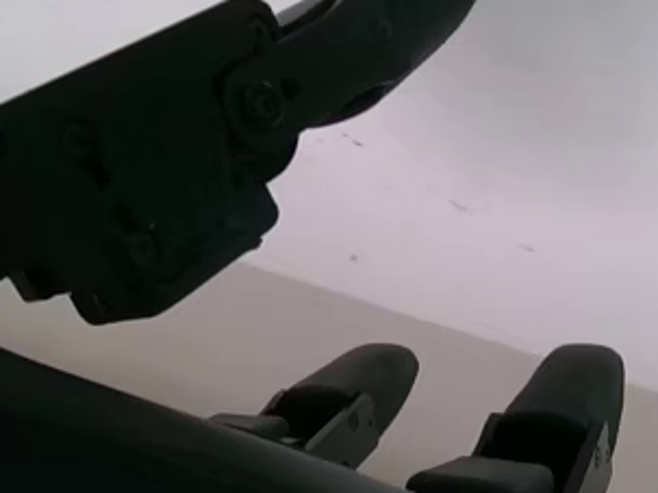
From where the camera stands, is the point at [613, 35] or the point at [494, 174] closer?
The point at [613, 35].
If I'm looking through this camera, how far away is the point at [613, 224] (cm)?
About 39.4 cm.
Quick one: depth of the point at [487, 90] (cm)?
About 32.5 cm.
Which is farther out, the point at [557, 270] or the point at [654, 226]?
The point at [557, 270].
What's the distance from my viewpoint to the point at [557, 257] (cm)?
About 44.3 cm.
Between the point at [613, 224] and the point at [613, 35], what's the distance (cm)?
About 14.0 cm.
